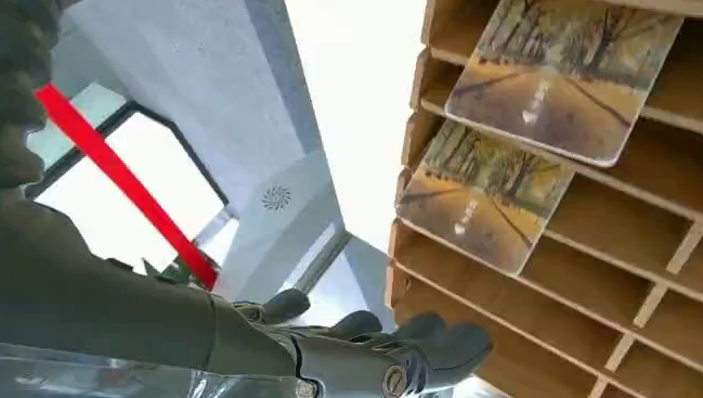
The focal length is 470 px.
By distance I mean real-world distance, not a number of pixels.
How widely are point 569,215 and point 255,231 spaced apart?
132.9cm

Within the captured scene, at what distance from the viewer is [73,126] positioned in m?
0.899

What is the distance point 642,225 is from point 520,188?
4.4 cm

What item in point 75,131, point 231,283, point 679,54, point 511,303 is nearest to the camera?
point 679,54

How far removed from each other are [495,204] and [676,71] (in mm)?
73

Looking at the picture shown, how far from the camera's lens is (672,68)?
0.461 feet

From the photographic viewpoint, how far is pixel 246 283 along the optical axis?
1.339m

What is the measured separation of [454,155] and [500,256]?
46 millimetres

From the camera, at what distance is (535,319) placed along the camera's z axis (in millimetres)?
201

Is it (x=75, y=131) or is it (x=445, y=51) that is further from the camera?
(x=75, y=131)

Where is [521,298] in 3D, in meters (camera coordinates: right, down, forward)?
(0.076, 0.045, 0.207)

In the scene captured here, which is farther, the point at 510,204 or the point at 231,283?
the point at 231,283

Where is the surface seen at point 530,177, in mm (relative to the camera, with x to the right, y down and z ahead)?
(69, -8, 179)

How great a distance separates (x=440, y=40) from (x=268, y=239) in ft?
4.230

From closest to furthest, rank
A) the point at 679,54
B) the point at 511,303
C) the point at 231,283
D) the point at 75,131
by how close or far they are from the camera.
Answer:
the point at 679,54 < the point at 511,303 < the point at 75,131 < the point at 231,283

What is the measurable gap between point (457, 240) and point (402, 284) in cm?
7.1

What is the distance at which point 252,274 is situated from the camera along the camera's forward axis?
4.436 ft

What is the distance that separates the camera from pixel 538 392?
210mm

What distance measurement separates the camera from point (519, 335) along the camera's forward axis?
0.741ft

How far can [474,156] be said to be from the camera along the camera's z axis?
19.0 cm

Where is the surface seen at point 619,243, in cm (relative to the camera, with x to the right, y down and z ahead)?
(9.5, 1.6, 16.4)

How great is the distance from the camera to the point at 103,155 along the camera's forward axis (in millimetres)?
969

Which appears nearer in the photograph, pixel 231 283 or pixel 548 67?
pixel 548 67
